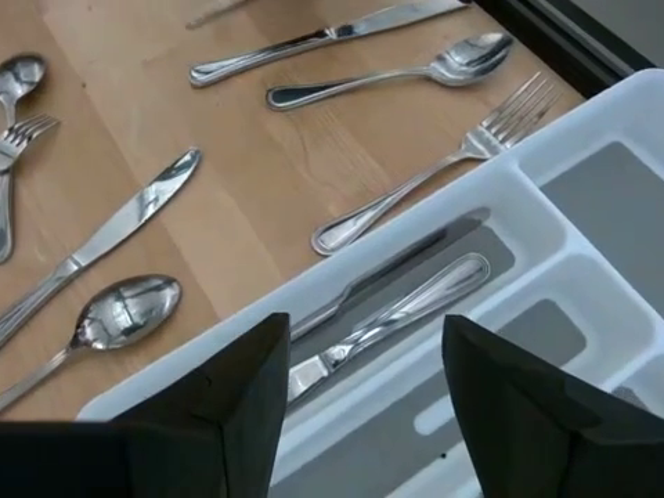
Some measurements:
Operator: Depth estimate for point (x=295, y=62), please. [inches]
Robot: 13.4 inches
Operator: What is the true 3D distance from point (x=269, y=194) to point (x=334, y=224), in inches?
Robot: 1.9 inches
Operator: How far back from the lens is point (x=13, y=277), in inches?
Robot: 10.7 inches
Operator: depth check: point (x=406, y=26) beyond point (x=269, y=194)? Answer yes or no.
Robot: yes
